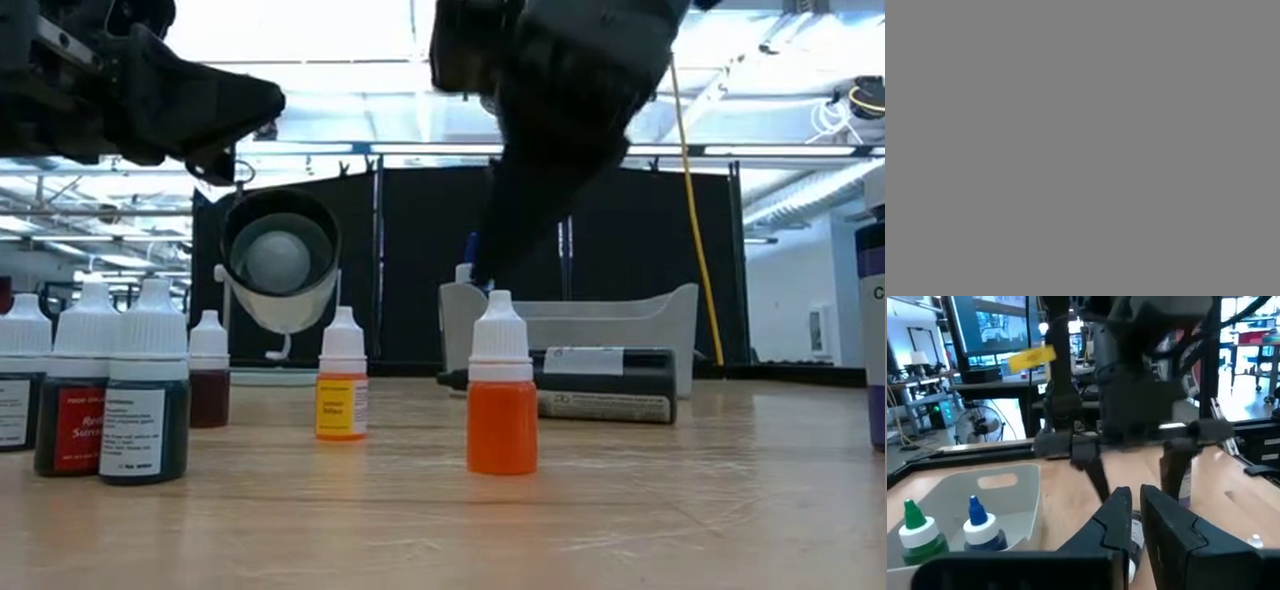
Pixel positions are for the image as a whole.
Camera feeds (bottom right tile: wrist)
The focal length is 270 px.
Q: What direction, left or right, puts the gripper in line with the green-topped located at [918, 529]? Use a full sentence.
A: To center on the green-topped located at [918, 529], the arm must translate left.
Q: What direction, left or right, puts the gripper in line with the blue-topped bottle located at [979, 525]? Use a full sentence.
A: To center on the blue-topped bottle located at [979, 525], the arm must translate left.
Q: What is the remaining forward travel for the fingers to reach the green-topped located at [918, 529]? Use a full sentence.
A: Measured along the approach axis, the fingertips are short of the green-topped located at [918, 529] by 93 mm.
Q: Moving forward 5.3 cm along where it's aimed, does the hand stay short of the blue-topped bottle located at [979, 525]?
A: Yes.
